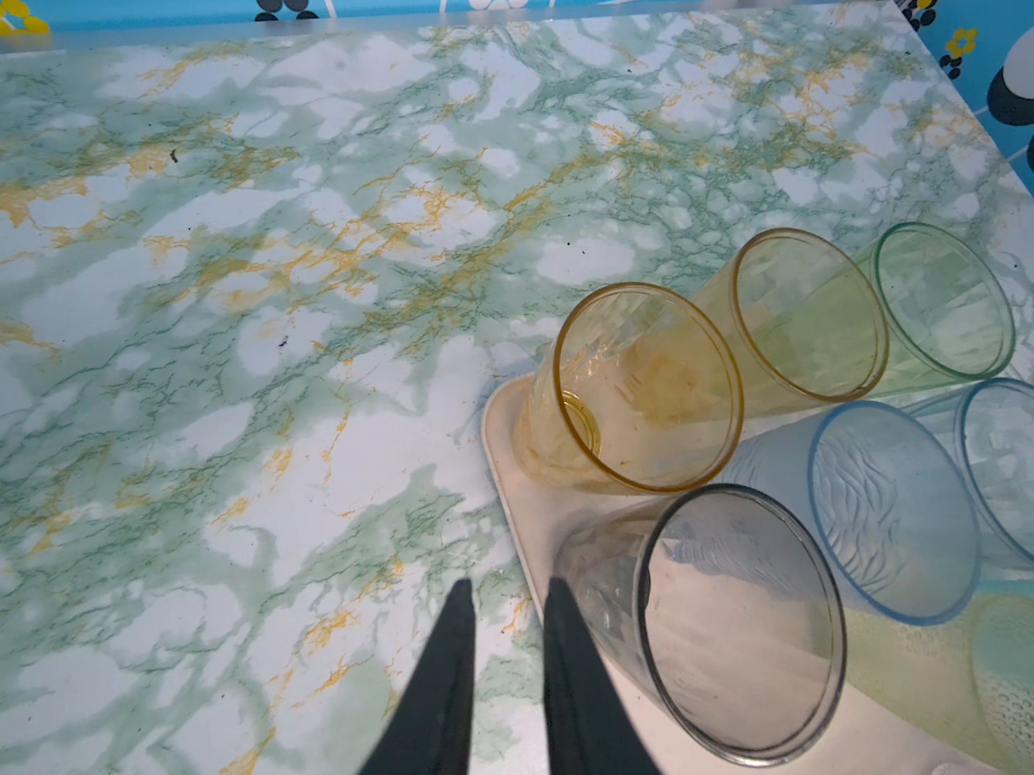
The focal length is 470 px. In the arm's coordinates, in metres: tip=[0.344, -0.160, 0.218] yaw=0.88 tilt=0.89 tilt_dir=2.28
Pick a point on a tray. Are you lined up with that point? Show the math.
Tray: pixel (869, 745)
Spot straight below the gripper: (427, 572)
Gap right in the picture ≈ 0.283 m
Gap up in the picture ≈ -0.097 m
Picture right, in the arm's axes = (cos(yaw), sin(yaw)) = (cos(0.88), sin(0.88)) = (0.637, 0.771)
Picture up, in the arm's axes = (-sin(yaw), cos(yaw)) = (-0.771, 0.637)
Move = gap right × picture right + gap up × picture up = 0.283 × (0.637, 0.771) + (-0.097) × (-0.771, 0.637) = (0.255, 0.156) m
New position = tip + move = (0.344, -0.160) + (0.255, 0.156) = (0.599, -0.004) m
Distance to move = √(0.255² + 0.156²) = 0.299 m
Lined up (within 0.02 m)? 0.299 ≥ 0.02, so no
